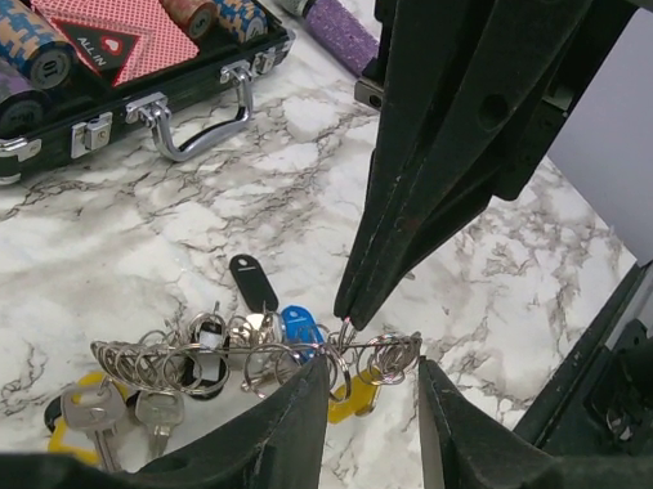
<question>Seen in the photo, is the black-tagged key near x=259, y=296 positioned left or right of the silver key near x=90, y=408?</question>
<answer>right</answer>
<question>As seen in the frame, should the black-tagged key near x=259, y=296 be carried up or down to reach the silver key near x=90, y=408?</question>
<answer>down</answer>
